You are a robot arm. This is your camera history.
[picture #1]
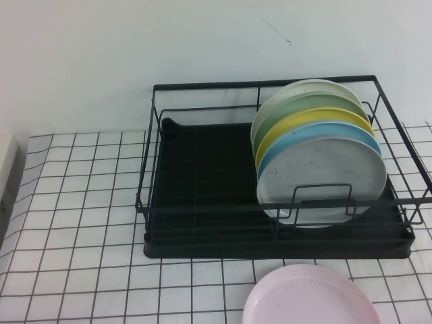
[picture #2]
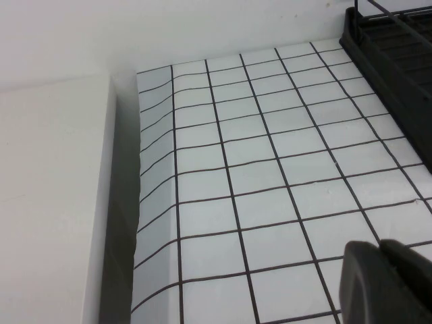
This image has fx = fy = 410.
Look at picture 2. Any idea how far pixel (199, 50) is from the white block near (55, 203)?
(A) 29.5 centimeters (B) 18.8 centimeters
(A)
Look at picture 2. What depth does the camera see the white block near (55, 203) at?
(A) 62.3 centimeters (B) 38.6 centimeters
(B)
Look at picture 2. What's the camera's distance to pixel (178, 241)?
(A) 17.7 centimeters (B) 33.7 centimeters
(B)
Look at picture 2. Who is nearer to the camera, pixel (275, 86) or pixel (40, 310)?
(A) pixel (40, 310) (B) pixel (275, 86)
(A)
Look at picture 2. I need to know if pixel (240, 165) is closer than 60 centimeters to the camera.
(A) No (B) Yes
(B)
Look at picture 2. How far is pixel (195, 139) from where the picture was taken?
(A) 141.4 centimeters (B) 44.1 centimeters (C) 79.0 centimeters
(B)
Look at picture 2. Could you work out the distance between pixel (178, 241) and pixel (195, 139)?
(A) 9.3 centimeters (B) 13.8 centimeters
(B)
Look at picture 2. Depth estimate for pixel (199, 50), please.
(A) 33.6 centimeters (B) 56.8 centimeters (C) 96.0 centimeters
(B)
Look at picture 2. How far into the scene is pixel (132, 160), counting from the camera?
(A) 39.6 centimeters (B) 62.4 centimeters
(B)
